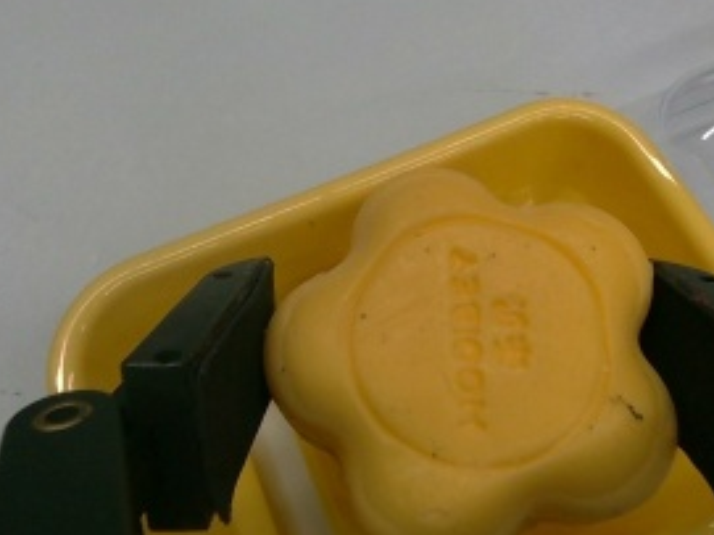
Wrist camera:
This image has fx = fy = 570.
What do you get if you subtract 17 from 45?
It's 28
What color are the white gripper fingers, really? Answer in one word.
Black
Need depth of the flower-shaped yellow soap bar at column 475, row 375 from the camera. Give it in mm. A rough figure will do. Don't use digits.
seventy-four millimetres
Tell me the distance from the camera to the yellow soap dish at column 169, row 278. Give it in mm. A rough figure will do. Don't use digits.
one hundred sixteen millimetres
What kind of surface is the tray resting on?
The tray is on a plain, light grey surface.
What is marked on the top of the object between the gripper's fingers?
Stamped letters and a small emblem
